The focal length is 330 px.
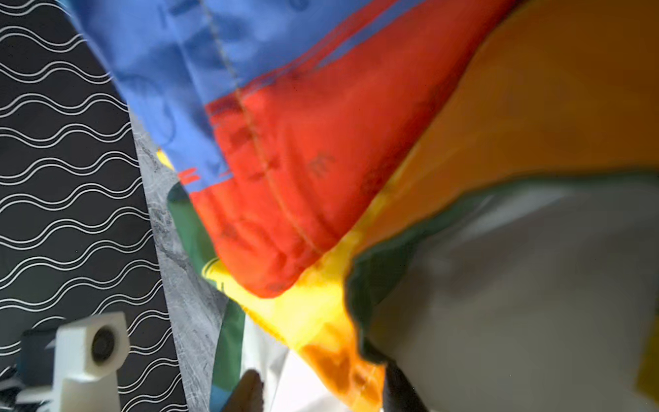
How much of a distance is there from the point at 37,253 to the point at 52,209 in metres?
0.06

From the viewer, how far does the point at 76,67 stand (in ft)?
1.53

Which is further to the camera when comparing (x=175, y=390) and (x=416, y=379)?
(x=175, y=390)

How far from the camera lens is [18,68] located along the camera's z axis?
426 millimetres

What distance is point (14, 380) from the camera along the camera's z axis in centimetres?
19.0

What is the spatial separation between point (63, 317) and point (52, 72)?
12.74 inches

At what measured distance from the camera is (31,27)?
1.419ft

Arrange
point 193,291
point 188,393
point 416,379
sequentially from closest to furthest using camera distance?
point 416,379 < point 193,291 < point 188,393

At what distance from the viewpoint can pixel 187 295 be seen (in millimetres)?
406

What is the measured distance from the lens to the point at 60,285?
463 millimetres

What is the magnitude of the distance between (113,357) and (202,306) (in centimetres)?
16.6

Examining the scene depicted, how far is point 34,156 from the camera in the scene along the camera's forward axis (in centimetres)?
43.9

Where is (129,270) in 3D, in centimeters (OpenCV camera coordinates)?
(-31.8, 9.6, 52.1)

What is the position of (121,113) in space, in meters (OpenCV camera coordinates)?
(-0.324, -0.135, 0.505)

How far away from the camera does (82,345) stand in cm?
18.5

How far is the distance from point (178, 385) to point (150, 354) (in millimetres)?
78

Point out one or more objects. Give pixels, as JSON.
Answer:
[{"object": "orange hem", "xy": [341, 372]}]

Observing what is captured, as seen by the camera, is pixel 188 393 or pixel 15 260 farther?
pixel 188 393
